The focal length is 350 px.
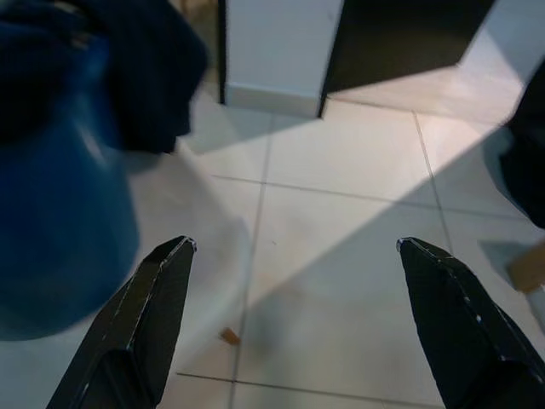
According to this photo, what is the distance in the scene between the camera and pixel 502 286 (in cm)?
93.1

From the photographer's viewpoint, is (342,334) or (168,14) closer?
(168,14)

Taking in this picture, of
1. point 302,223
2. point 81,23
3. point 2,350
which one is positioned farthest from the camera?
point 302,223

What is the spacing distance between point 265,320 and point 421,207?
59.7cm

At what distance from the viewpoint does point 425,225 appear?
1.031 meters

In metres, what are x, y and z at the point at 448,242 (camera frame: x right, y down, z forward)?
(0.503, 0.114, 1.001)

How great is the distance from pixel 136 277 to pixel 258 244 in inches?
33.87

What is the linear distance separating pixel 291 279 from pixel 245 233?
0.445 meters

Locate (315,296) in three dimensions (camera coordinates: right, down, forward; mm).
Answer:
(102, 234, 875)

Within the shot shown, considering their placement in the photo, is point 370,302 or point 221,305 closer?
point 221,305

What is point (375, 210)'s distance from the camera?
1050 mm

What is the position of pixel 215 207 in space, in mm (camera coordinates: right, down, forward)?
(-88, 6, 506)

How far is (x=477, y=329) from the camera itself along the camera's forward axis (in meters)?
0.073

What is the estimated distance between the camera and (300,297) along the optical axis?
2.857ft

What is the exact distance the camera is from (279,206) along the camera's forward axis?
1.025 meters

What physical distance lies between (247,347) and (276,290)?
15.1 cm

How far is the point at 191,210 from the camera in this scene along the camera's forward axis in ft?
1.654

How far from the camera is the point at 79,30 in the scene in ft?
0.805

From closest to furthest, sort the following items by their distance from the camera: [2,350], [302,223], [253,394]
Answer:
[2,350]
[253,394]
[302,223]

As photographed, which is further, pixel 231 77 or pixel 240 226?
pixel 231 77

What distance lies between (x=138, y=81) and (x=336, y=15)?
0.873 m

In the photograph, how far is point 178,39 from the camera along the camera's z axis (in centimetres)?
30.6

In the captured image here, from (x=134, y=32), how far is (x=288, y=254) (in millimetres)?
728
